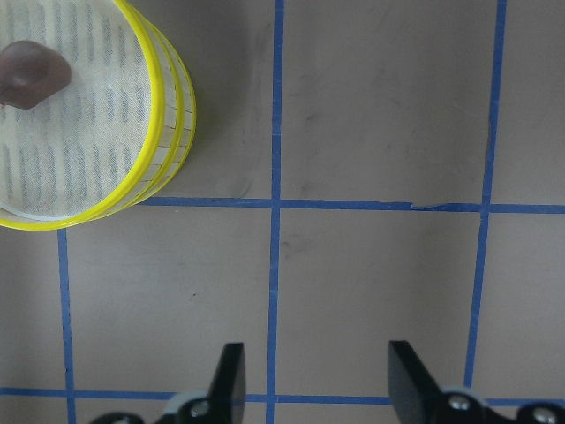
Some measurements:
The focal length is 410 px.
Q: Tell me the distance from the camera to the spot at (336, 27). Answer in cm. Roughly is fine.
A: 43 cm
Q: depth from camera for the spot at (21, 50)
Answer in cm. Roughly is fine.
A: 32 cm
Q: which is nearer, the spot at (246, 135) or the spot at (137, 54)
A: The spot at (137, 54)
